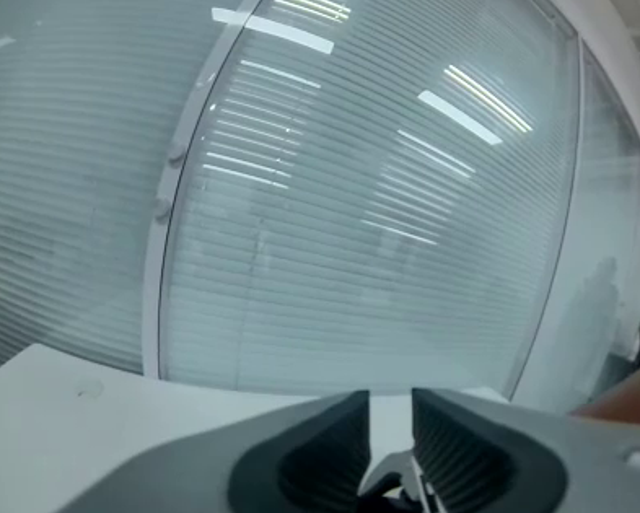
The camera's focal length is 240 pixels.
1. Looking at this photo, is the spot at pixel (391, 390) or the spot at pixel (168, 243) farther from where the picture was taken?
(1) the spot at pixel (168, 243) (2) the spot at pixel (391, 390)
(2) the spot at pixel (391, 390)
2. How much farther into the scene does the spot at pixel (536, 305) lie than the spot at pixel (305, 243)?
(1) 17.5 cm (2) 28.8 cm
(1) 17.5 cm
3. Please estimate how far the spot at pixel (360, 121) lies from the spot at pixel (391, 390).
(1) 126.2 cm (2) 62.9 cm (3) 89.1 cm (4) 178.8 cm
(2) 62.9 cm
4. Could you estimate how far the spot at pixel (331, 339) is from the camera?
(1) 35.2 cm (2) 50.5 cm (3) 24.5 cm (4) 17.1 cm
(2) 50.5 cm
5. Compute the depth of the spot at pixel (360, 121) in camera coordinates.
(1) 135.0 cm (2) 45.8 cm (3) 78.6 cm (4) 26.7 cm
(2) 45.8 cm
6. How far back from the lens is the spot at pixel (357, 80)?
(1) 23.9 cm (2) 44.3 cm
(2) 44.3 cm
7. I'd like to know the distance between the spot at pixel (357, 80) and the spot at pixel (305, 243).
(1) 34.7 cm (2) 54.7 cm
(1) 34.7 cm
